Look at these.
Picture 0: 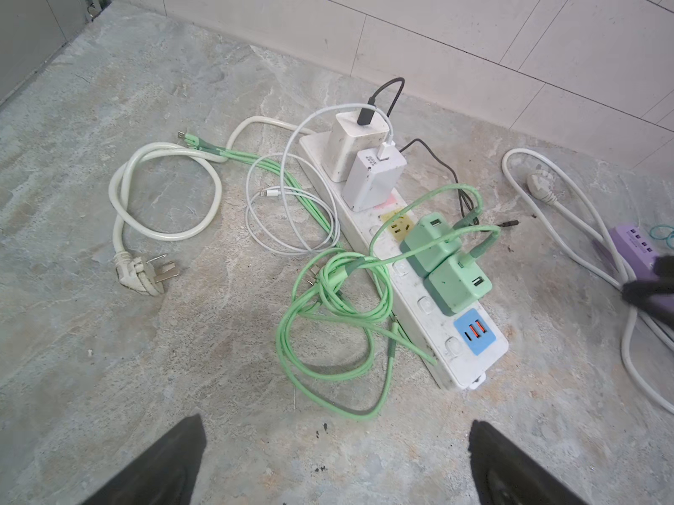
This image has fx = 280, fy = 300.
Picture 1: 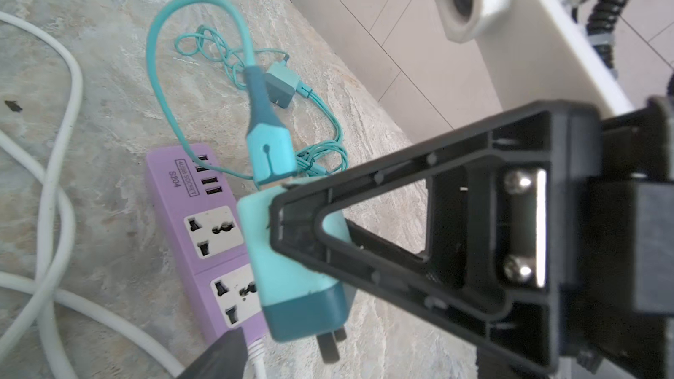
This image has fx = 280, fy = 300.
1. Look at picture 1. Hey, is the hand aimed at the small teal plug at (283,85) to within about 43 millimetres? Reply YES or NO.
NO
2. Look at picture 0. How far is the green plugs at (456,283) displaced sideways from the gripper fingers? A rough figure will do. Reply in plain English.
For the green plugs at (456,283): 107 millimetres right.
